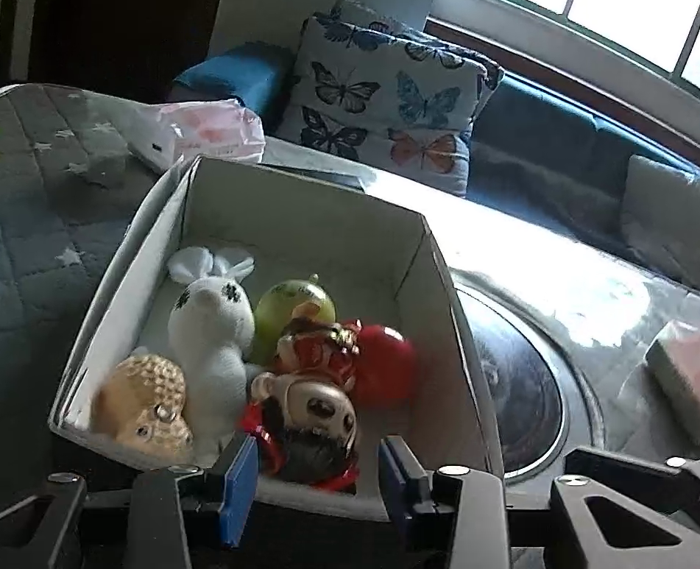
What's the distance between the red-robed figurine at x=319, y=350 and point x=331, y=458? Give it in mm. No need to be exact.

approximately 55 mm

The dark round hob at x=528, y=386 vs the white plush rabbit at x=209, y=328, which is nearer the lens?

the white plush rabbit

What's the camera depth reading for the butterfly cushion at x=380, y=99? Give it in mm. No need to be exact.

approximately 1652 mm

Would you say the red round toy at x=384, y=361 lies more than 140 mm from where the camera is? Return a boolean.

true

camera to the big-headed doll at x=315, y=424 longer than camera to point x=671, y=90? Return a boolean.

false

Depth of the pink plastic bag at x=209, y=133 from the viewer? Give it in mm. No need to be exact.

approximately 514 mm

